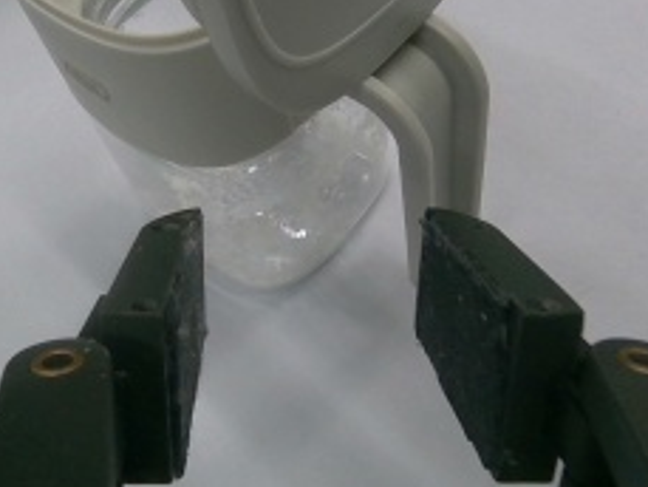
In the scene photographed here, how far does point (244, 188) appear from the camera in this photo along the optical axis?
20.9cm

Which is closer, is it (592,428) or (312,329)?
(592,428)

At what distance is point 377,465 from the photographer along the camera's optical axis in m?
0.166

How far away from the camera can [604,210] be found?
19.7 centimetres

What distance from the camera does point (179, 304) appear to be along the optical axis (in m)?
0.080

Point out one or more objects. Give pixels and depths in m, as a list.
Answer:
- jar [261,191]: 0.210 m

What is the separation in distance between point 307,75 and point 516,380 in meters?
0.052

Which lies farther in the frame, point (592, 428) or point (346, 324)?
point (346, 324)

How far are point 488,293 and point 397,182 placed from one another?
0.132 metres

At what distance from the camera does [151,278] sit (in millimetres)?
78

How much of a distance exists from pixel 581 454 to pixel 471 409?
17mm

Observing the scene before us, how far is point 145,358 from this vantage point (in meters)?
0.070

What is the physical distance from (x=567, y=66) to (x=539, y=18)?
0.027 metres

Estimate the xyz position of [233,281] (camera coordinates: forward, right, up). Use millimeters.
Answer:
(198, -30, -12)

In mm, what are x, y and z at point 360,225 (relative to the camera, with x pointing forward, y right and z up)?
(204, 11, 6)

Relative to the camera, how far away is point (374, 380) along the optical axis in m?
0.177

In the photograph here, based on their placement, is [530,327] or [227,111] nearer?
[530,327]

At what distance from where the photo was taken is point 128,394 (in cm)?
7.0
